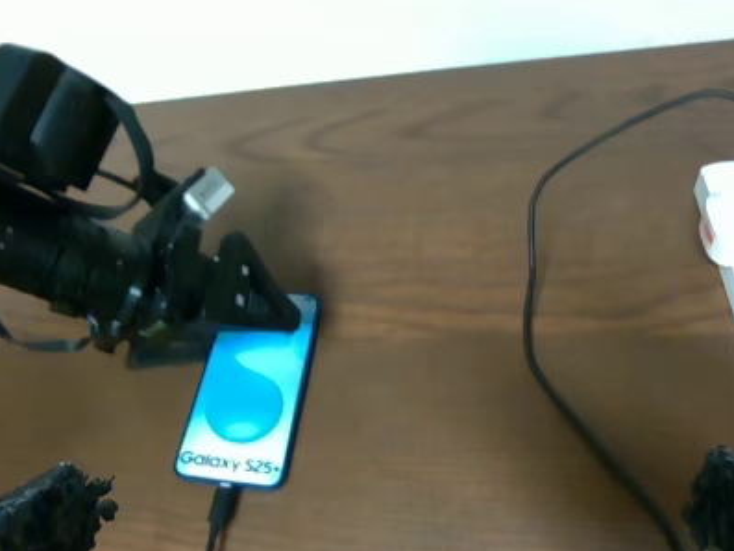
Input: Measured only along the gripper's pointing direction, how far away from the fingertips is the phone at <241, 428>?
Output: 274mm.
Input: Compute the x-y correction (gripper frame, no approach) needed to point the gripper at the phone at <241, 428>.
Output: 97mm left / 187mm down.
